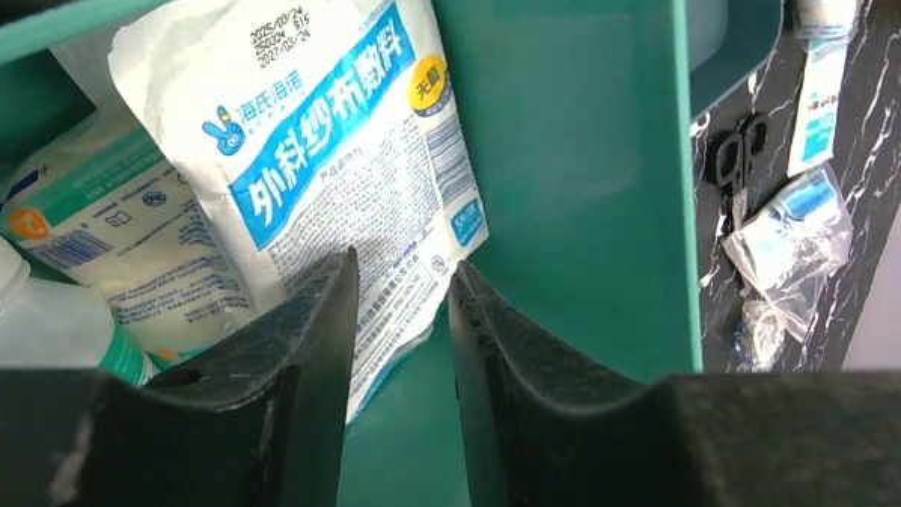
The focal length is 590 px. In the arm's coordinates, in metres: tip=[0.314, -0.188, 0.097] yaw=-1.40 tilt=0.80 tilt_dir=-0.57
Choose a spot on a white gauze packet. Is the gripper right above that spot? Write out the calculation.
White gauze packet: at (290, 85)
Spot straight below the gripper: (373, 253)
Gap right in the image ≈ -0.023 m
Gap up in the image ≈ 0.048 m
Image right, in the arm's axes = (cos(yaw), sin(yaw)) = (cos(-1.40), sin(-1.40)) = (0.170, -0.985)
Image up, in the arm's axes = (-sin(yaw), cos(yaw)) = (0.985, 0.170)
Move = gap right * image right + gap up * image up = -0.023 * (0.170, -0.985) + 0.048 * (0.985, 0.170) = (0.043, 0.031) m
Goal = tip + move = (0.314, -0.188) + (0.043, 0.031) = (0.357, -0.157) m
Distance to move = sqrt(0.043^2 + 0.031^2) = 0.053 m
Lined up (within 0.02 m)? 0.053 >= 0.02, so no
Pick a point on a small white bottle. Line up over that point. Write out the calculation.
Small white bottle: at (2, 319)
Spot straight below the gripper: (373, 253)
Gap right in the image ≈ -0.086 m
Gap up in the image ≈ -0.006 m
Image right, in the arm's axes = (cos(yaw), sin(yaw)) = (cos(-1.40), sin(-1.40)) = (0.170, -0.985)
Image up, in the arm's axes = (-sin(yaw), cos(yaw)) = (0.985, 0.170)
Move = gap right * image right + gap up * image up = -0.086 * (0.170, -0.985) + (-0.006) * (0.985, 0.170) = (-0.021, 0.084) m
Goal = tip + move = (0.314, -0.188) + (-0.021, 0.084) = (0.293, -0.104) m
Distance to move = sqrt((-0.021)^2 + 0.084^2) = 0.087 m
Already lined up (within 0.02 m)? 0.087 >= 0.02, so no
